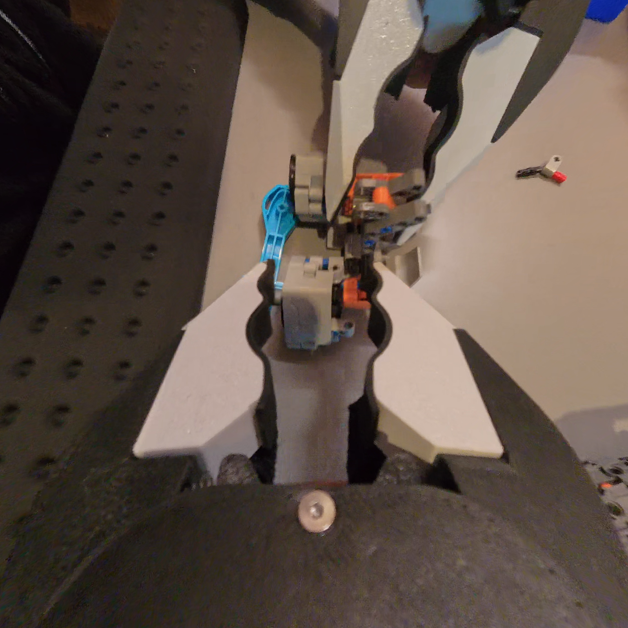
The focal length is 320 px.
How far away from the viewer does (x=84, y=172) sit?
0.632ft

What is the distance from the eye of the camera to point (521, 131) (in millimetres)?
234

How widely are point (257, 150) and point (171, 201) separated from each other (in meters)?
0.078

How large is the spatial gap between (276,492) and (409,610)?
23mm

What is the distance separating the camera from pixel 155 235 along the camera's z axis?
0.182 m

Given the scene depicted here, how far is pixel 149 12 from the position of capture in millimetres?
236

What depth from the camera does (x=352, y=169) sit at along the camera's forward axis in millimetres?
149

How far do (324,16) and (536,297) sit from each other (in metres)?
0.299

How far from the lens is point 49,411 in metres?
0.155

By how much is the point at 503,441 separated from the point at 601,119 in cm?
31.9

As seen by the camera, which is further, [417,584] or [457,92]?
[457,92]

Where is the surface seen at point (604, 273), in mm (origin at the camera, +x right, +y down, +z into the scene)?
(190, -28, 201)

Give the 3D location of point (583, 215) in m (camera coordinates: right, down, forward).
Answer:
(0.190, -0.070, 0.213)

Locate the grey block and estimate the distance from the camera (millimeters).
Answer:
[306,307], 150 millimeters

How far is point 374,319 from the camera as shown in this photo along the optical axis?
0.349ft

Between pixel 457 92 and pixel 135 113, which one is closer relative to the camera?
pixel 457 92

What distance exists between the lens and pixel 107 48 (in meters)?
0.223

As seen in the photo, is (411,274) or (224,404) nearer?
(224,404)
